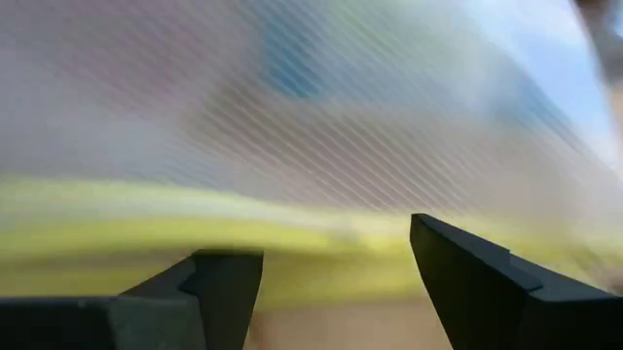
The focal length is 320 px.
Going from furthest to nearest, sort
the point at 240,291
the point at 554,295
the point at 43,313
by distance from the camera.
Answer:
the point at 240,291
the point at 554,295
the point at 43,313

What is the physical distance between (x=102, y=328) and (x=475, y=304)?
72 mm

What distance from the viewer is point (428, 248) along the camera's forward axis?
0.093 metres

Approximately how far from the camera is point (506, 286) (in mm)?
62

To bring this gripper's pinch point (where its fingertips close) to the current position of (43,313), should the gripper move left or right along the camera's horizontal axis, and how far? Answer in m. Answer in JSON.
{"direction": "left", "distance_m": 0.040}

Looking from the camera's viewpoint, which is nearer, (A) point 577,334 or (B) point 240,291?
(A) point 577,334

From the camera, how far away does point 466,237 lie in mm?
84

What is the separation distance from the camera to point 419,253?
10.0 cm

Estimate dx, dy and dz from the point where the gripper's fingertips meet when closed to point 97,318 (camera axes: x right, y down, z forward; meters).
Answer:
(-0.034, -0.003, -0.075)

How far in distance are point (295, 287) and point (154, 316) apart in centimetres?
7.4

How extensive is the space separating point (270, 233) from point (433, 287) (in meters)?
0.056

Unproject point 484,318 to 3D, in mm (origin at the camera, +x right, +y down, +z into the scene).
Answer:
(38, 32, 69)

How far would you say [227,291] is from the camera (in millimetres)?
69

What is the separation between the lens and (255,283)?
3.54 inches

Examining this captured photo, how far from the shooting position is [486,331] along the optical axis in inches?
2.71

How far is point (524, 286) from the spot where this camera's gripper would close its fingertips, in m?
0.058

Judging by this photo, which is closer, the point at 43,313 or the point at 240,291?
the point at 43,313

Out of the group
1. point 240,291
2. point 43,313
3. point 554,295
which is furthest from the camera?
point 240,291

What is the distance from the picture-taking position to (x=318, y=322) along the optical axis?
113 mm

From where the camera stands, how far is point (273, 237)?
0.372 ft

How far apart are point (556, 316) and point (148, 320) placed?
0.063 metres

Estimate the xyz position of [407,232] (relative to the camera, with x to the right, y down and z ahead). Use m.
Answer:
(0.038, 0.023, 0.127)

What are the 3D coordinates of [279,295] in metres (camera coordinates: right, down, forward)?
(-0.012, 0.042, 0.111)

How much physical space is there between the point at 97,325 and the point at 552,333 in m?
0.067

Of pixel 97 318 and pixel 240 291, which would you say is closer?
pixel 97 318

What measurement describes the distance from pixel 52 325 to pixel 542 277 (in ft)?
0.264
